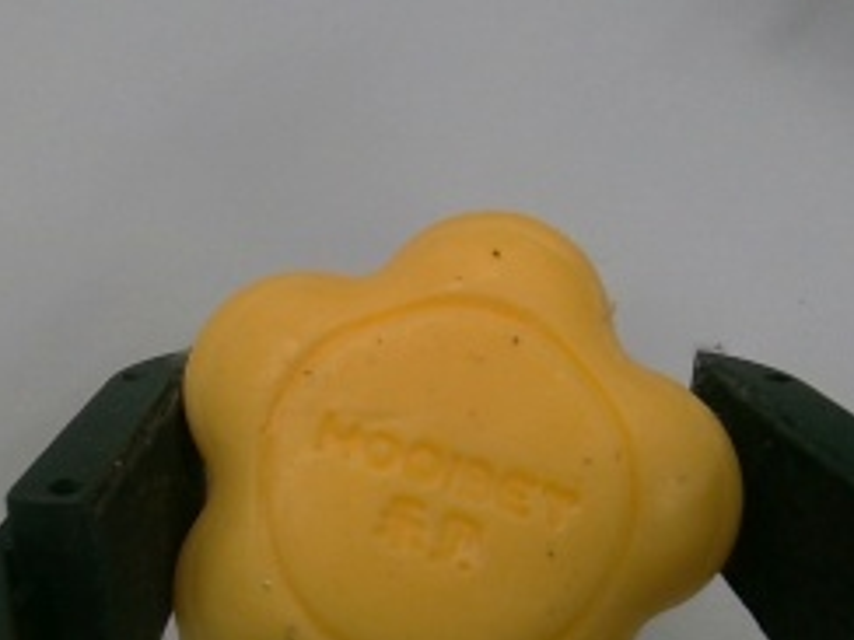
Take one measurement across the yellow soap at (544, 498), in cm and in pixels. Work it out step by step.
True size ≈ 5.3 cm
Edges: (213, 483), (737, 508)
Apparent size = √((737 − 213)² + (508 − 483)²) = 525 px
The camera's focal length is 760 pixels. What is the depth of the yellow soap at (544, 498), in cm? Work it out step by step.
Distance from the camera = focal length × true size / apparent size = 760 × 5.3 / 525 = 7.7 cm
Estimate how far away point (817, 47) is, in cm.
19.6
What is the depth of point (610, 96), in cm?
19.1
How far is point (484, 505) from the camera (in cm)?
7.1
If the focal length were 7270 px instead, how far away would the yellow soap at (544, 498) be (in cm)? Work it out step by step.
Distance from the camera = focal length × true size / apparent size = 7270 × 5.3 / 525 = 73.4 cm
